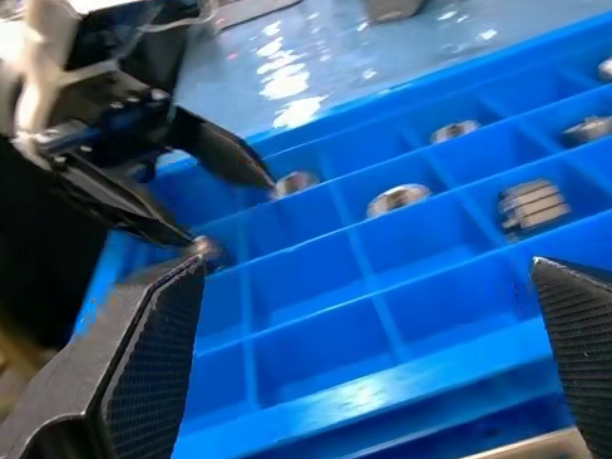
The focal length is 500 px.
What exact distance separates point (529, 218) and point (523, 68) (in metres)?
0.135

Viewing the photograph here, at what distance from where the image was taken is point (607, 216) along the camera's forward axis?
0.617ft

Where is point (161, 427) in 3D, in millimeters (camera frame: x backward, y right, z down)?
(-74, -22, 30)

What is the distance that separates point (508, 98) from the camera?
0.304m

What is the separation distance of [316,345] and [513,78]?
0.215 m

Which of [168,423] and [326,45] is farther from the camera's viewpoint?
[326,45]

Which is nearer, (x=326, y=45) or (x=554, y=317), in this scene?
(x=554, y=317)

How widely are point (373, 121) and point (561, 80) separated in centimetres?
12.0

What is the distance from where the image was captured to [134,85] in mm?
263

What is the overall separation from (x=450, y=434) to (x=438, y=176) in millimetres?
144

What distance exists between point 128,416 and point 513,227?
199 mm

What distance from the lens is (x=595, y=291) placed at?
0.266ft

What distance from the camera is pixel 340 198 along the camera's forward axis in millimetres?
264

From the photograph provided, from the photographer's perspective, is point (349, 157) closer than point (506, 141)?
No

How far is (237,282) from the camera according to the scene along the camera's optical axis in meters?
0.233

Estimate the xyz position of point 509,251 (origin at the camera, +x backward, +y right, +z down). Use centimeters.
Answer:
(-19.1, 7.9, 0.9)

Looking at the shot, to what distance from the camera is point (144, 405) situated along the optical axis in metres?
0.069

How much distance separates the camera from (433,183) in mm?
264

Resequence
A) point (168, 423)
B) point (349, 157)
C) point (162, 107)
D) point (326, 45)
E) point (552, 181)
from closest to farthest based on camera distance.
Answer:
point (168, 423) → point (552, 181) → point (162, 107) → point (349, 157) → point (326, 45)

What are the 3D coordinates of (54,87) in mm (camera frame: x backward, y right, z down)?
(-226, -116, -66)

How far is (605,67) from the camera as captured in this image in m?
0.289

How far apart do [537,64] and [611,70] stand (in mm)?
41

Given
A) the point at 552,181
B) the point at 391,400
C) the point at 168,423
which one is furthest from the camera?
the point at 552,181
